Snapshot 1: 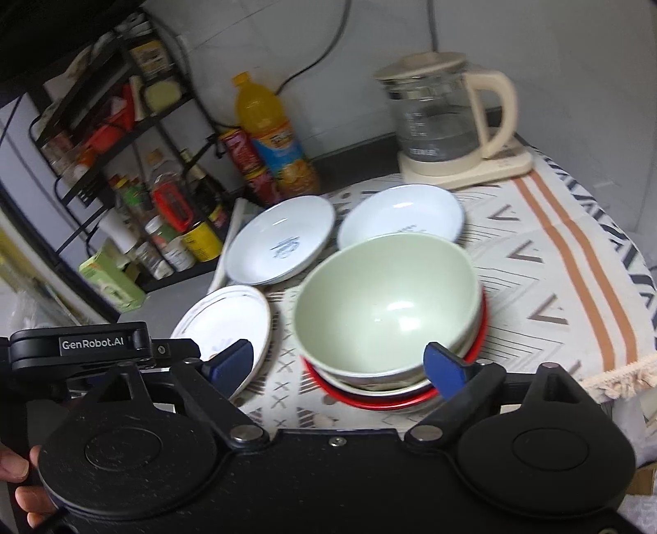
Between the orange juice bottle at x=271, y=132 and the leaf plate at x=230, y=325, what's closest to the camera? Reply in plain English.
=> It looks like the leaf plate is nearer.
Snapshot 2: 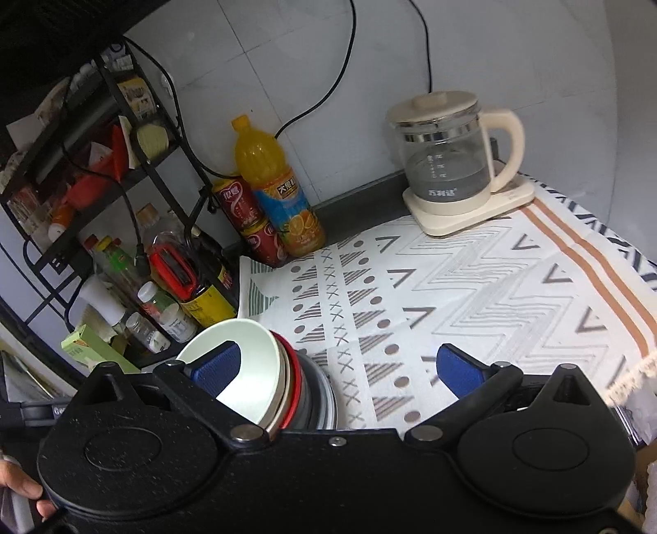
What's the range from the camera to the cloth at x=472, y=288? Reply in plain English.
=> I'd say 38.2 cm.
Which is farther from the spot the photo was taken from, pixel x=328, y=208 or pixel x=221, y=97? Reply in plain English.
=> The more distant is pixel x=328, y=208.
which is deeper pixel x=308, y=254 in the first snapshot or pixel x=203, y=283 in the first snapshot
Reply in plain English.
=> Pixel x=203, y=283 in the first snapshot is the more distant one.
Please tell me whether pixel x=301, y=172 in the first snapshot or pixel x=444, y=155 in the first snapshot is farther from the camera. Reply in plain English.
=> That would be pixel x=301, y=172 in the first snapshot.
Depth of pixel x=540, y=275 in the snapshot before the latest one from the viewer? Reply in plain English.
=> Close to 29.1 cm.
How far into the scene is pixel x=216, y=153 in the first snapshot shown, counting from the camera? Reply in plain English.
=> 56.1 cm, roughly.
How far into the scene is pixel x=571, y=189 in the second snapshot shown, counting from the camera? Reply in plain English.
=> It's about 69.0 cm away.
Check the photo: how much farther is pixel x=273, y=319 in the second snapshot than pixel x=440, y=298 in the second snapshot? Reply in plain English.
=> Pixel x=273, y=319 in the second snapshot is farther by 9.9 cm.
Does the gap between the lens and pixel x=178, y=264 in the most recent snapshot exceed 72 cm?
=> No
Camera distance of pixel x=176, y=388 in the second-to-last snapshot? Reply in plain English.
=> 7.4 cm or so.
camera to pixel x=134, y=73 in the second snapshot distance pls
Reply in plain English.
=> Roughly 35.4 cm.
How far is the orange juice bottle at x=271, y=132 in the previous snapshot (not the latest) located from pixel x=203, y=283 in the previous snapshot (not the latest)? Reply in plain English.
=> Close to 31.5 cm.
